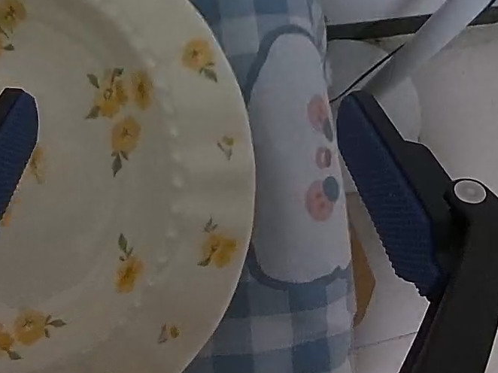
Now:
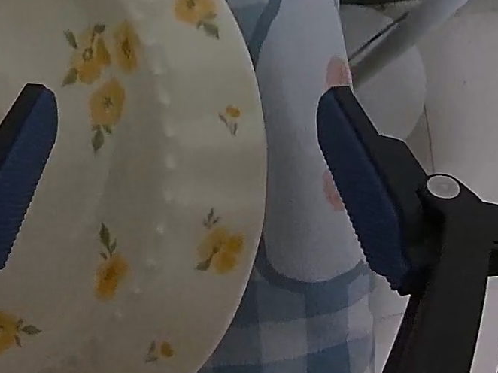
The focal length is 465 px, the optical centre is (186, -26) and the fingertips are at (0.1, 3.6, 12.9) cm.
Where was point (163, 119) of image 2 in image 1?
[171, 147]
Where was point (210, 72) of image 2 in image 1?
[210, 109]
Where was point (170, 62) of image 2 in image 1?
[177, 101]
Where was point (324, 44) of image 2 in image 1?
[306, 86]
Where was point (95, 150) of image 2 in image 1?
[114, 172]
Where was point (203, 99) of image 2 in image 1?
[204, 131]
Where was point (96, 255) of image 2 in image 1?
[116, 258]
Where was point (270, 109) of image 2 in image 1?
[258, 139]
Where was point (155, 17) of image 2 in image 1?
[165, 65]
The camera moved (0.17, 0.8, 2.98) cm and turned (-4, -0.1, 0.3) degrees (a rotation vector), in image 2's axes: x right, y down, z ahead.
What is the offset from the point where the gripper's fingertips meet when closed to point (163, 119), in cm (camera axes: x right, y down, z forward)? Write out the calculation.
Match in image 1: (171, 147)
Lens distortion: too large to triangulate
Estimated depth ≈ 11.6 cm
Right of the camera = (x − centre x) × depth ÷ focal length = (163 − 186) × 11.6 ÷ 465 = -0.6 cm
Down from the camera = (y − centre y) × depth ÷ focal length = (119 − (-26)) × 11.6 ÷ 465 = 3.6 cm
From the fingertips = (right, down, depth) − fingertips = (-0.6, 3.6, 11.6) − (0.1, 3.6, 12.9) = (-0.7, 0.0, -1.3) cm
Between the fingers? yes
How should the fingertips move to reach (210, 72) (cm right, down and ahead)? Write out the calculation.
Match in image 1: (210, 109)
Lens distortion: small
With the camera's turn undone = (210, 109) rotated by (4, 0.1, -0.3) degrees = (211, 74)
Parallax in y = 74 − 72 = 2 px, too small to triangulate
Estimated depth ≈ 11.7 cm
Right of the camera = (x − centre x) × depth ÷ focal length = (210 − 186) × 11.7 ÷ 465 = 0.6 cm
Down from the camera = (y − centre y) × depth ÷ focal length = (72 − (-26)) × 11.7 ÷ 465 = 2.5 cm
From the fingertips = (right, down, depth) − fingertips = (0.6, 2.5, 11.7) − (0.1, 3.6, 12.9) = (0.5, -1.1, -1.2) cm
Between the fingers? maybe
